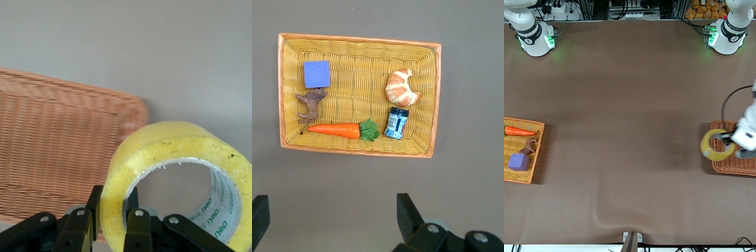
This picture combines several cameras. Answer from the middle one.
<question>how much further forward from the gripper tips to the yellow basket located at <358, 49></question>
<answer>0.396 m.</answer>
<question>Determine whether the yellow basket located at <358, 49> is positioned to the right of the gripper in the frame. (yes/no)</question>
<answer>Yes.</answer>
